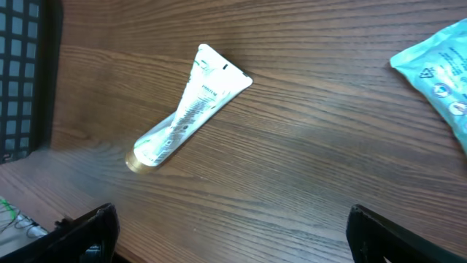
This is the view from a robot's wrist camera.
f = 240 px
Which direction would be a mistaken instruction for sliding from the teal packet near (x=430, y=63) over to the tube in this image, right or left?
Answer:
right
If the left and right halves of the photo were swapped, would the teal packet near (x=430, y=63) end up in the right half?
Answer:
no
